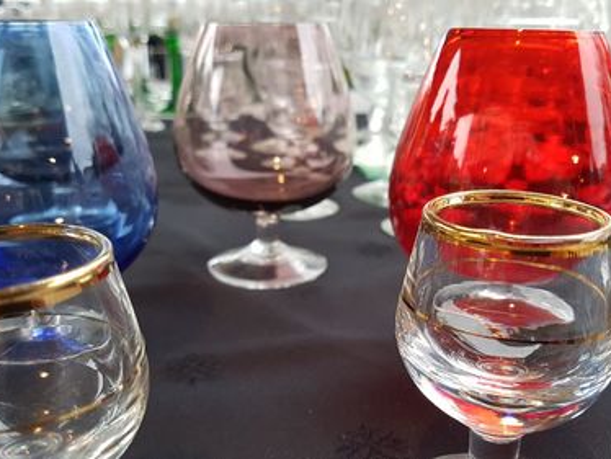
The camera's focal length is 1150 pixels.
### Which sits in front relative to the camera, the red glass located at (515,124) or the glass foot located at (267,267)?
red glass

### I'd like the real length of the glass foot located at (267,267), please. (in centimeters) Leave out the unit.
5.0

